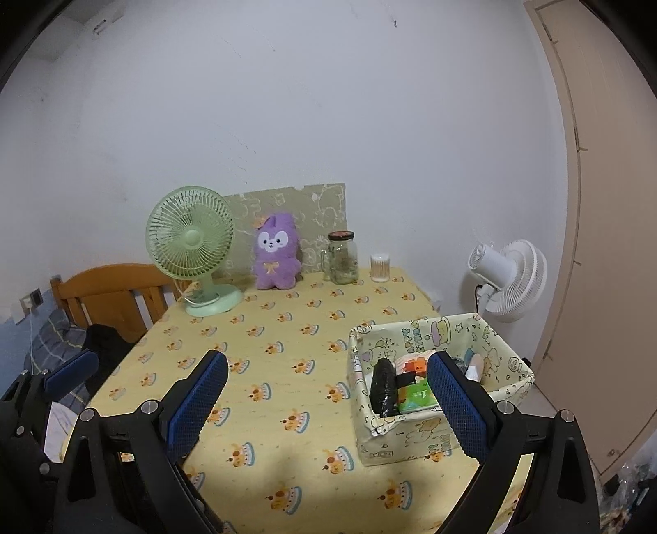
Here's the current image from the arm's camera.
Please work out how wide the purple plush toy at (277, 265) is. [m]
approx. 0.12m

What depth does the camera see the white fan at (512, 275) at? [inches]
approx. 26in

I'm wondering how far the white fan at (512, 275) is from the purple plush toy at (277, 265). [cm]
approx. 73cm

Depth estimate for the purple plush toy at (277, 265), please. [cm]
approx. 70cm

